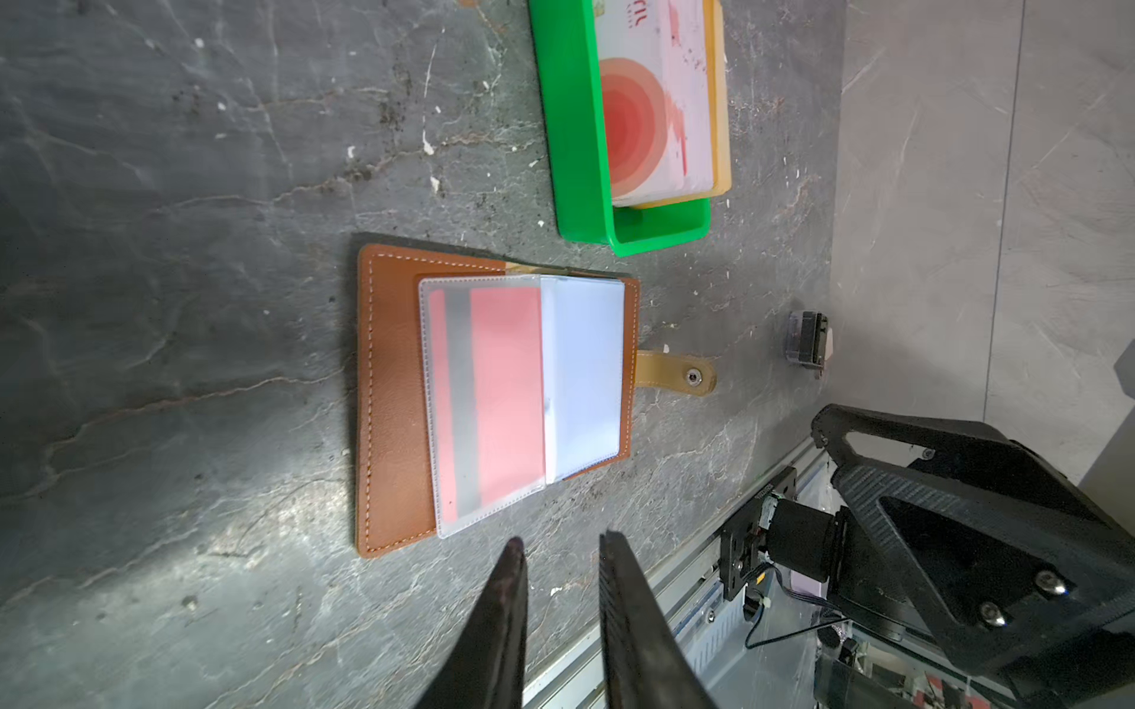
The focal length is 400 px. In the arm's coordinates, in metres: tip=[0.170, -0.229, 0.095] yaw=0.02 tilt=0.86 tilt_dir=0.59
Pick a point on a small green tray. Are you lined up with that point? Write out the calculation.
Small green tray: at (581, 139)
Going straight down, the gripper lands at: (415, 473)
Gap right in the picture ~ 0.064 m
Gap up in the picture ~ 0.127 m
Picture right, in the arm's axes = (cos(yaw), sin(yaw)) = (cos(0.02), sin(0.02)) = (1.000, 0.020)
Picture up, in the arm's axes = (-sin(yaw), cos(yaw)) = (-0.020, 1.000)
Move = gap right * picture right + gap up * picture up = 0.064 * (1.000, 0.020) + 0.127 * (-0.020, 1.000) = (0.061, 0.128) m
New position = tip + move = (0.170, -0.229) + (0.061, 0.128) = (0.231, -0.101) m
Length of the move = sqrt(0.061**2 + 0.128**2) = 0.142 m
Lined up (within 0.02 m)? 0.142 >= 0.02, so no
